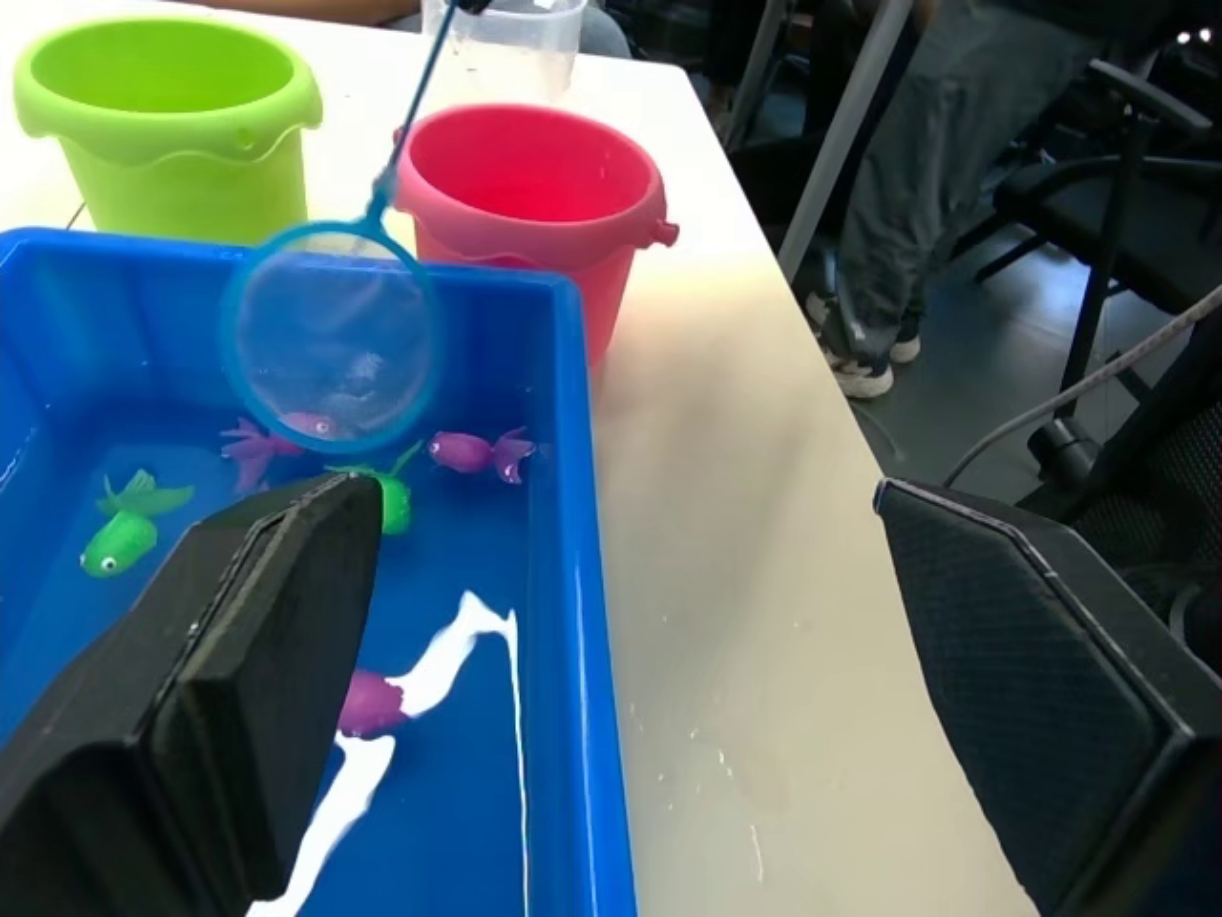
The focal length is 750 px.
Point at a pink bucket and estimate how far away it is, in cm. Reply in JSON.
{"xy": [506, 186], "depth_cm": 34.0}
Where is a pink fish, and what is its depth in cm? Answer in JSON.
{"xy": [464, 453], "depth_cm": 26.2}
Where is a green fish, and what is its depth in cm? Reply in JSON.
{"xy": [125, 539], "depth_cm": 22.2}
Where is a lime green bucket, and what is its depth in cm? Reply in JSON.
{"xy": [138, 132], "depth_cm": 26.5}
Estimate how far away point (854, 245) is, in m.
1.312
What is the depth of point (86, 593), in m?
0.214
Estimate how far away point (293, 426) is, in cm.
24.1
